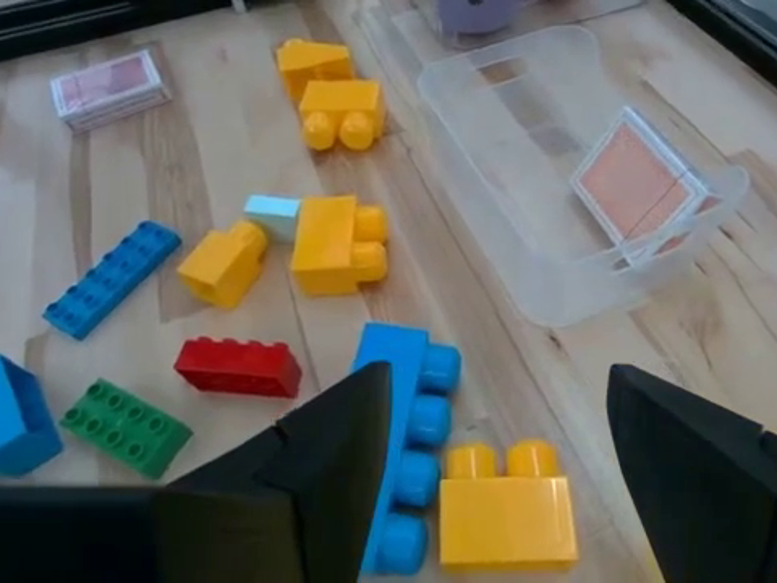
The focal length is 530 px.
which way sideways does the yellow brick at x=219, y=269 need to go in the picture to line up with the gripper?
right
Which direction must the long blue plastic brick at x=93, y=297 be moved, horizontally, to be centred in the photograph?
right
